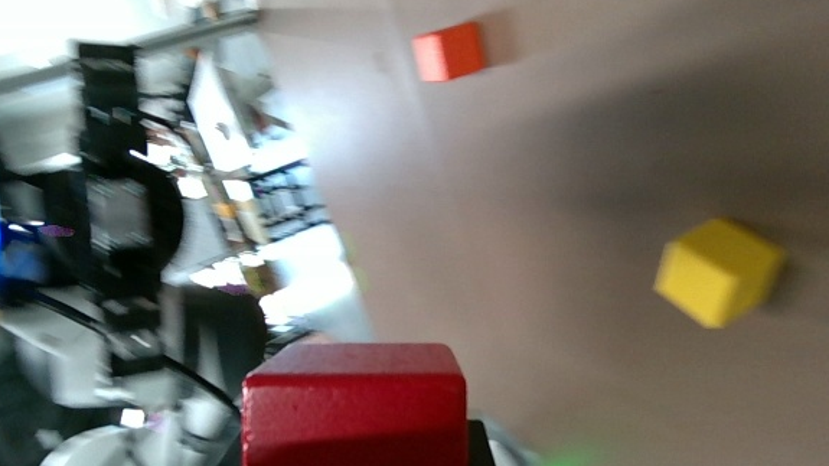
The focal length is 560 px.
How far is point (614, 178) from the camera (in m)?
0.482
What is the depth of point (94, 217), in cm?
22.2
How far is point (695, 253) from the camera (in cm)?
37.4
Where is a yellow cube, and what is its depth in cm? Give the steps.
Location: (717, 271)
Edges: (665, 248), (766, 298)
Size in the image = sqrt((766 - 665)**2 + (298 - 248)**2) = 113 px
Real size ~ 7.8 cm
Depth = focal length * real size / size in the image = 560 * 7.8 / 113 = 38.7 cm
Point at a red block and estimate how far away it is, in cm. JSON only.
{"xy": [355, 427], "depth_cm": 12.2}
